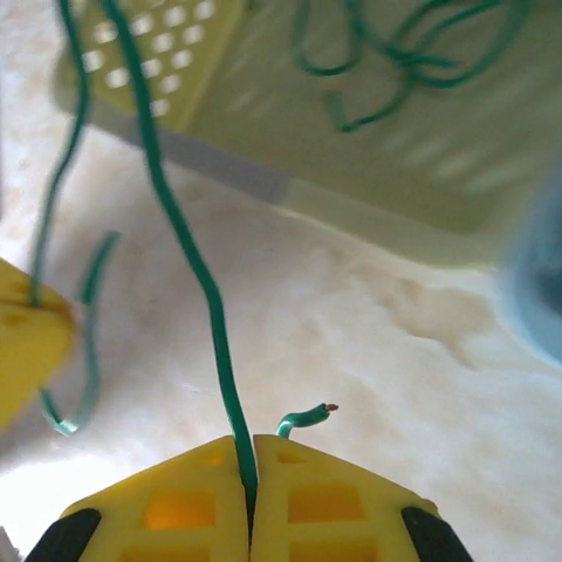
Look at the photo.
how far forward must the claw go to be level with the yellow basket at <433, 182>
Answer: Depth-wise, along the approach, the yellow basket at <433, 182> lies in front of the fingers by 0.130 meters.
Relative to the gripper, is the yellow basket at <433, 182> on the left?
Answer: No
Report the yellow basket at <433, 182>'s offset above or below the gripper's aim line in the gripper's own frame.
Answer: The up/down move of the end effector in its own frame that lines it up with the yellow basket at <433, 182> is 0.026 meters up.
